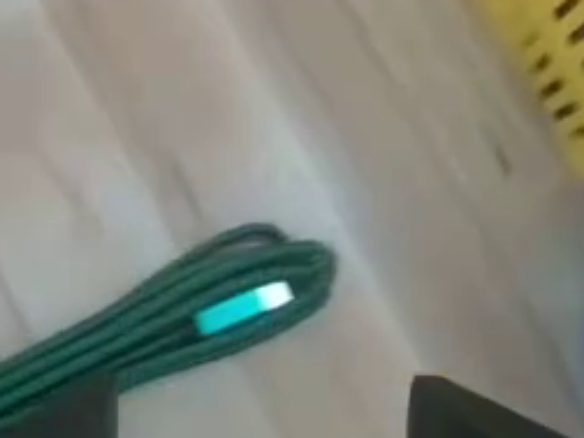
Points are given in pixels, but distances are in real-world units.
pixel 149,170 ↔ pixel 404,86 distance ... 76 millimeters
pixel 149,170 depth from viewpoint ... 201 millimeters
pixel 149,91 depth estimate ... 205 millimeters
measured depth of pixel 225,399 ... 193 millimeters
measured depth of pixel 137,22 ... 209 millimeters
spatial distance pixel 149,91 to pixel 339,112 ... 53 millimeters
